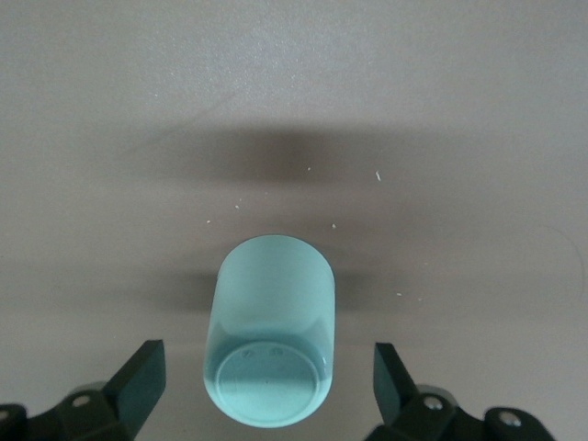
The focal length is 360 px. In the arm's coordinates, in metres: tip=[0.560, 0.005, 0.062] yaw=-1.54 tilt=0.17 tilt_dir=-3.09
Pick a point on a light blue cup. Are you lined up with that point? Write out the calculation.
Light blue cup: pixel (270, 344)
Going straight down, the gripper lands at: (272, 351)
Error right in the image ~ 0.000 m
Error up in the image ~ 0.015 m
Image right, in the arm's axes = (cos(yaw), sin(yaw)) = (cos(-1.54), sin(-1.54)) = (0.031, -1.000)
Image up, in the arm's axes = (-sin(yaw), cos(yaw)) = (1.000, 0.031)
Move = error right * image right + error up * image up = 0.000 * (0.031, -1.000) + 0.015 * (1.000, 0.031) = (0.015, 0.000) m
Goal = tip + move = (0.560, 0.005) + (0.015, 0.000) = (0.575, 0.005) m
Distance to move = sqrt(0.015**2 + 0.000**2) = 0.015 m
Lined up (within 0.02 m)? 0.015 < 0.02, so yes
